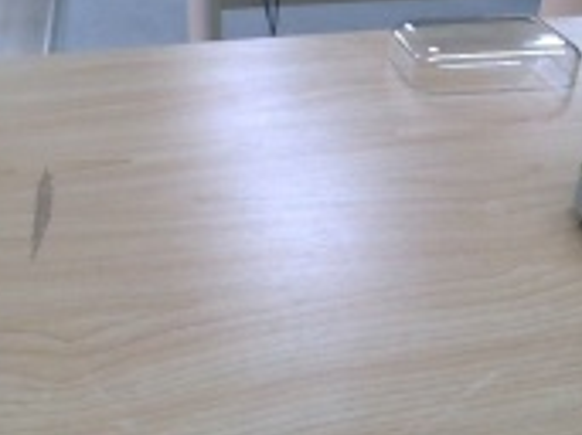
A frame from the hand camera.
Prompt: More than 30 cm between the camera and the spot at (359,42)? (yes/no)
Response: Yes

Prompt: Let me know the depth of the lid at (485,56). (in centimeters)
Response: 57.7 cm

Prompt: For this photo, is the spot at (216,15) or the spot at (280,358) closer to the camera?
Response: The spot at (280,358)

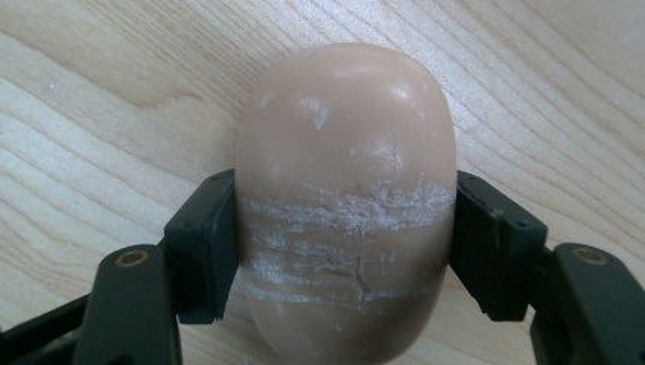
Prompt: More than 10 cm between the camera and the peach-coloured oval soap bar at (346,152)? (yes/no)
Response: No

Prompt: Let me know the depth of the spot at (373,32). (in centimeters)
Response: 9.4 cm

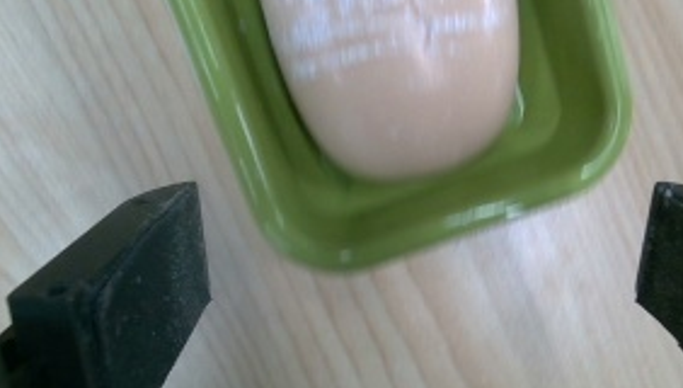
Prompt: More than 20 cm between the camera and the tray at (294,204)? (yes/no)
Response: No

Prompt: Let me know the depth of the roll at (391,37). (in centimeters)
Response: 10.8 cm

